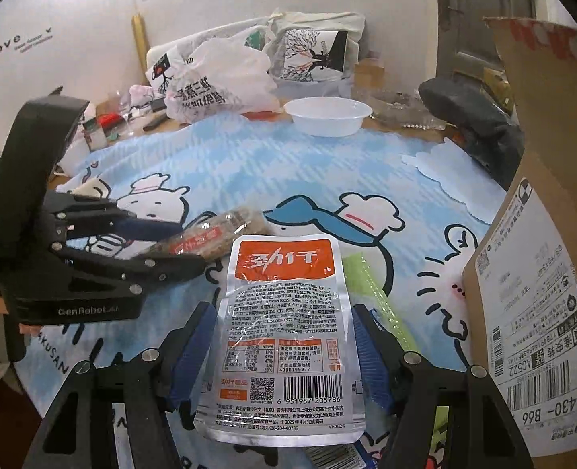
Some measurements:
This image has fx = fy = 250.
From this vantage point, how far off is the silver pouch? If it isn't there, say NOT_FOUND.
Estimated at 10.4 cm.
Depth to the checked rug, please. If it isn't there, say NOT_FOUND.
NOT_FOUND
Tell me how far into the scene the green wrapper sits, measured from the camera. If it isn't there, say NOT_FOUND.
Somewhere near 15.0 cm.
